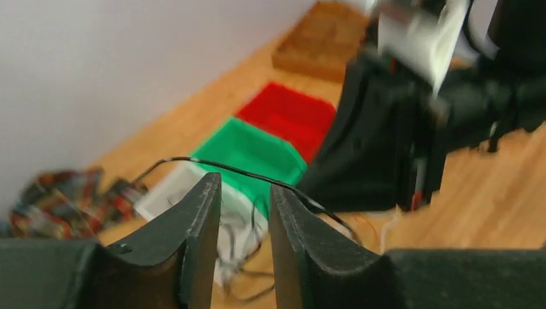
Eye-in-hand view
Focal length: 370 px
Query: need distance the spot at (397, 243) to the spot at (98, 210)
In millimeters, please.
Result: 520
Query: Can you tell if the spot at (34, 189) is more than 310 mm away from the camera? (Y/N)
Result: Y
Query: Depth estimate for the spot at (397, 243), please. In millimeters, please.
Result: 575
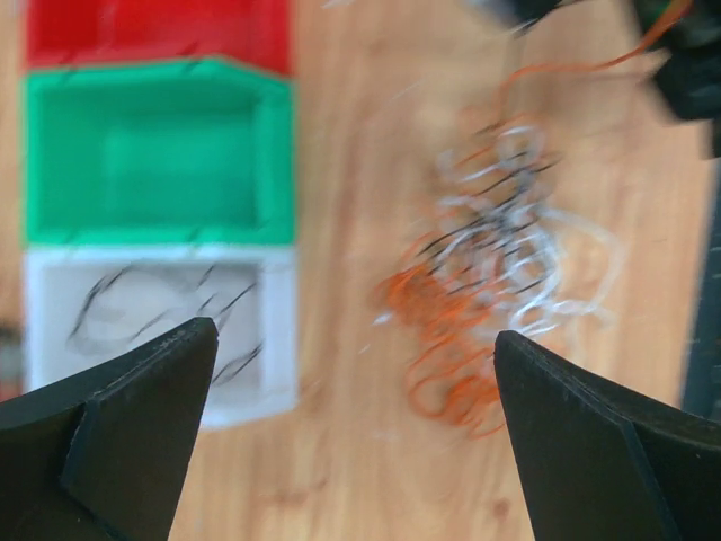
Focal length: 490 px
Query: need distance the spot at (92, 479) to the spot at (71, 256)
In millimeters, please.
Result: 292
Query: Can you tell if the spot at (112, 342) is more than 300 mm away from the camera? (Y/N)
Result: Y
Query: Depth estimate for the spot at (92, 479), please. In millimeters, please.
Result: 82
